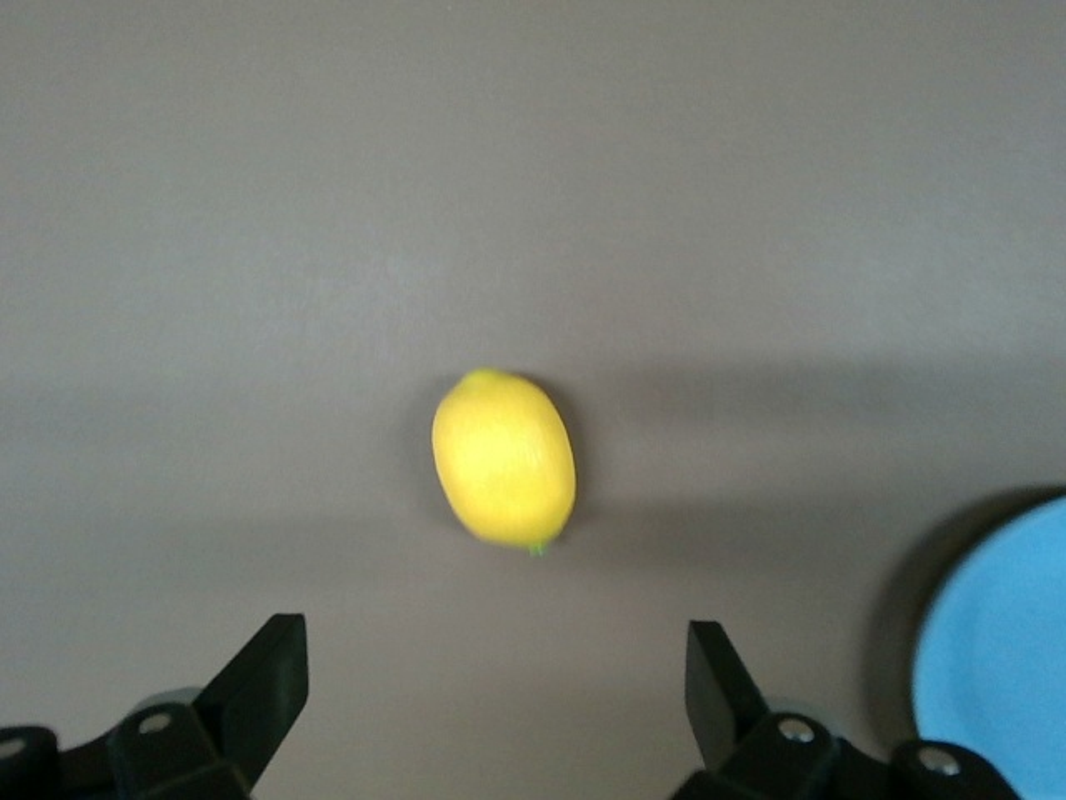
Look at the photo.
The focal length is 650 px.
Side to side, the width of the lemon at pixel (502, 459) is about 6.5 cm.
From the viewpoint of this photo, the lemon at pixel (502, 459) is 28.2 cm away.
